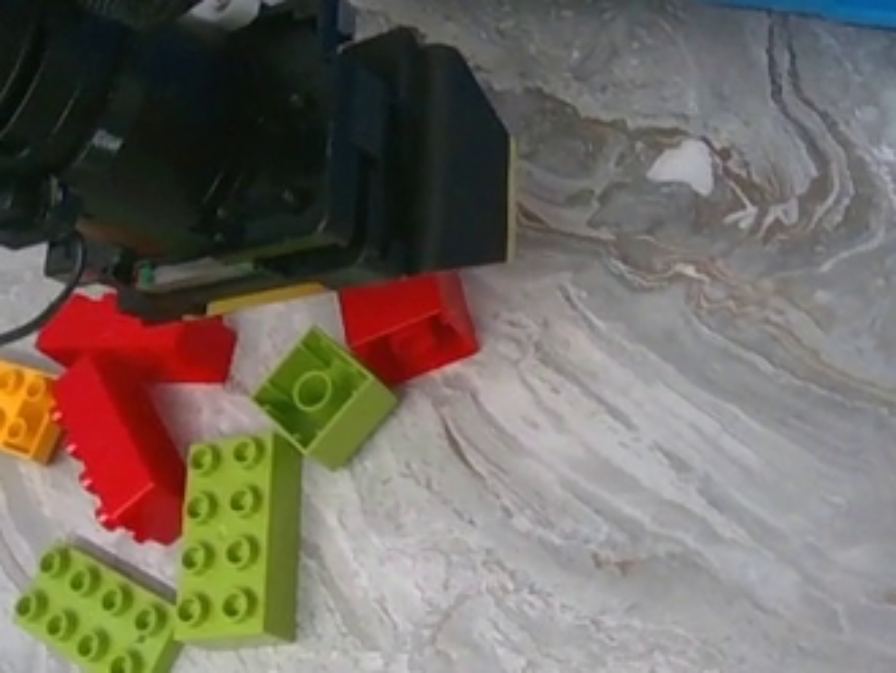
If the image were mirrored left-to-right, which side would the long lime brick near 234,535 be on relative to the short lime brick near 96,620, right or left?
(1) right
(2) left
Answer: (2)
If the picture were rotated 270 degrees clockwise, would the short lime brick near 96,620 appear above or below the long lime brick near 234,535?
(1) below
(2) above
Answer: (1)
